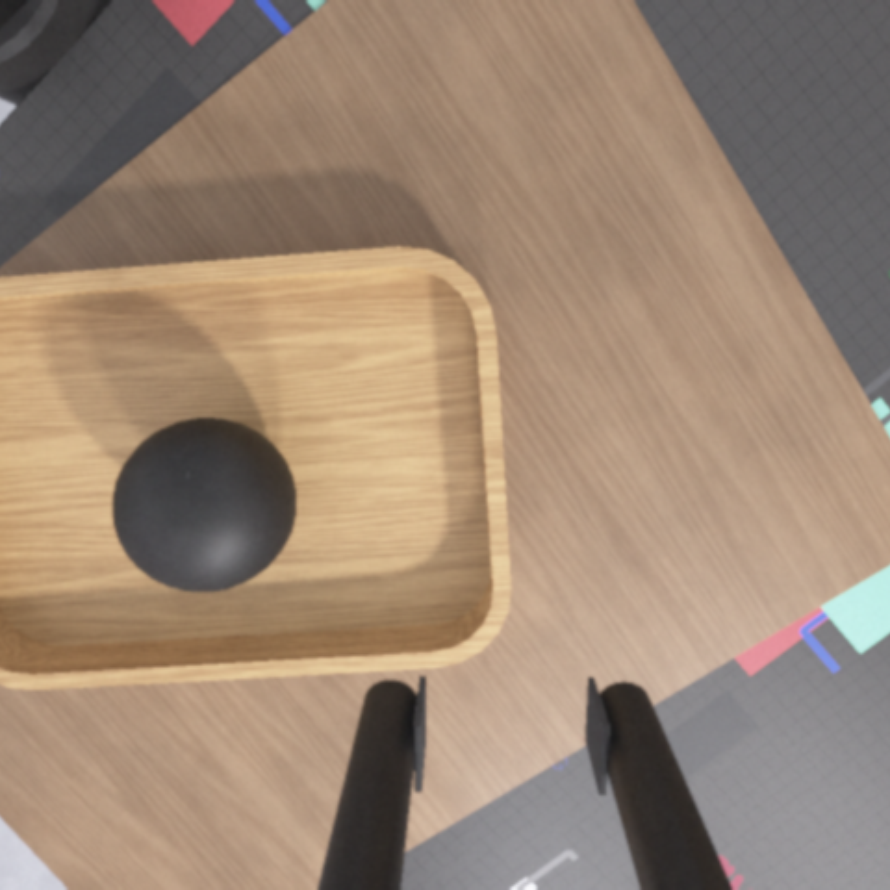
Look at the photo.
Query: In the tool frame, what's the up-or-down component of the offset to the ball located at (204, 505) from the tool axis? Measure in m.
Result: Offset is 0.013 meters up.
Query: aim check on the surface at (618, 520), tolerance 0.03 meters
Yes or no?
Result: No
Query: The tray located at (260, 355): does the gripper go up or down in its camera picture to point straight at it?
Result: Up, in the camera frame.
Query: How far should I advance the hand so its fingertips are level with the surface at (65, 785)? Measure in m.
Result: 0.152 meters ahead.
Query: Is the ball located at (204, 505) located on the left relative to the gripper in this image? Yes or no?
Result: Yes
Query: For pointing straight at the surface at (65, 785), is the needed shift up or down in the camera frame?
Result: Needs to go down.
